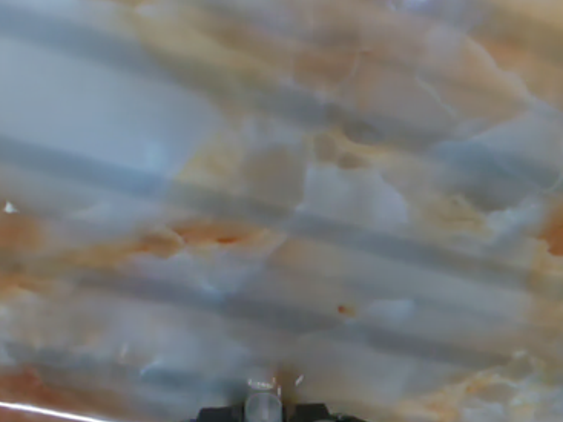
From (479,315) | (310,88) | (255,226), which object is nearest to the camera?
(310,88)

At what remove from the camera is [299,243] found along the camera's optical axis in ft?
0.783

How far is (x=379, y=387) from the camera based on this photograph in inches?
10.93

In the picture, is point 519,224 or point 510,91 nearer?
point 510,91

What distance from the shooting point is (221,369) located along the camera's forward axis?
0.265m

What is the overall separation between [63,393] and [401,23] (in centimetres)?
18.2

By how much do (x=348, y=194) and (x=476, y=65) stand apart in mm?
56

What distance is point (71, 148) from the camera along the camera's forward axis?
0.213 metres

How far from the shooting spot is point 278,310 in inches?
9.96

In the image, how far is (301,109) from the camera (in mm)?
214

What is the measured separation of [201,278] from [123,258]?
28 millimetres

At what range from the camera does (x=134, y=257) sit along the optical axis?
0.235 metres

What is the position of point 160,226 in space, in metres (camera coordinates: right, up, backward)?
(-0.040, -0.005, -0.230)

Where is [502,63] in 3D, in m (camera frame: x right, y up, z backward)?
(0.066, 0.044, -0.212)

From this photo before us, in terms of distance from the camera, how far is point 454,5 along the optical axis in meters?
0.202

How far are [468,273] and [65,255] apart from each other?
0.467ft

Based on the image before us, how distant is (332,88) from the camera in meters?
0.211

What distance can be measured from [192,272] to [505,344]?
0.127 m

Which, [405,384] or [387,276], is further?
[405,384]

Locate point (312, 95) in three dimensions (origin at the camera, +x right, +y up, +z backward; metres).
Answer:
(0.009, 0.035, -0.212)

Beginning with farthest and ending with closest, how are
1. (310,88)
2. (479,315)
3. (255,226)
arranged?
1. (479,315)
2. (255,226)
3. (310,88)

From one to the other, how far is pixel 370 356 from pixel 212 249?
0.261 ft
